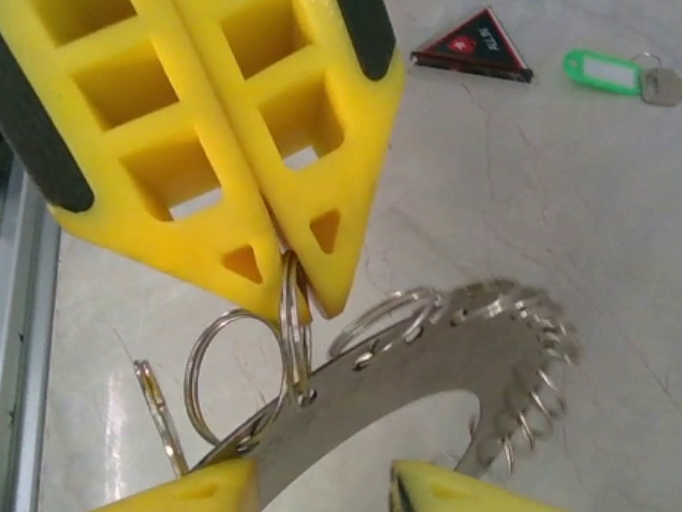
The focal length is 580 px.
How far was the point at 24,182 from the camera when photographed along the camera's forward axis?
0.305 metres

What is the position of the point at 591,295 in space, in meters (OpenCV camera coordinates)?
(0.111, 0.018, 0.259)

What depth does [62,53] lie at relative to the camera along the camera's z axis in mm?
67

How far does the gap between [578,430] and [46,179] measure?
218 millimetres

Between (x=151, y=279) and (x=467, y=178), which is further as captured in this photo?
(x=467, y=178)

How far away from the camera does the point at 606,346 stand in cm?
24.6

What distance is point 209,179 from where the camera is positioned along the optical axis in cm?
8.3

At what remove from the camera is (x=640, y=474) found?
217 millimetres

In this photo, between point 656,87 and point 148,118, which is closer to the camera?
point 148,118

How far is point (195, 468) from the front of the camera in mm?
85

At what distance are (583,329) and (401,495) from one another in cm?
19.4

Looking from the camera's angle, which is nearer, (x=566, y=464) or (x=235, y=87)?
(x=235, y=87)

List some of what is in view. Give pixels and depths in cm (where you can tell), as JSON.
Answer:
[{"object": "keyring", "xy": [365, 396]}, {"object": "green key", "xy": [615, 71], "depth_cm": 32.8}, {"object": "black triangle", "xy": [475, 49], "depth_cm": 34.1}]

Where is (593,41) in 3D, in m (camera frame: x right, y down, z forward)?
(0.150, -0.128, 0.353)

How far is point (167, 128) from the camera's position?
0.234 feet

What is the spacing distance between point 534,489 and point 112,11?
0.693ft

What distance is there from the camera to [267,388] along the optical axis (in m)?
0.239

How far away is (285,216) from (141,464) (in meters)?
0.183
